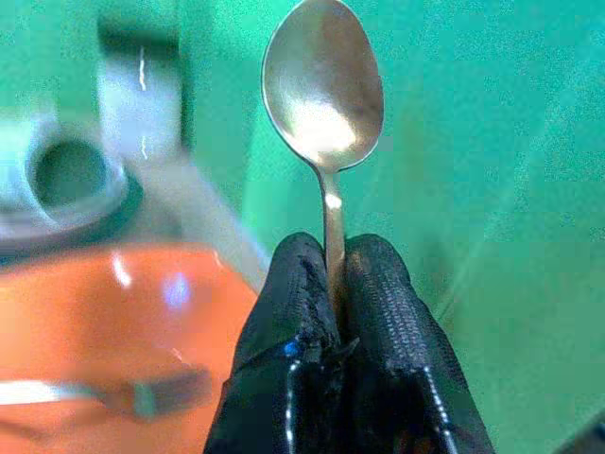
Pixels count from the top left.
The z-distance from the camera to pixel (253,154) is 34.7 cm.
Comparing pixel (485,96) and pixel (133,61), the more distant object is pixel (133,61).
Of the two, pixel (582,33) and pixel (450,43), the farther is pixel (450,43).
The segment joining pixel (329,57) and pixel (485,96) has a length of 8.2 cm.
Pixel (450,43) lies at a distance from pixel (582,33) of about 5.3 cm.
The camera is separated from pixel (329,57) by 11.7 cm.
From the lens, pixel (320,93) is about 11.8 cm away.
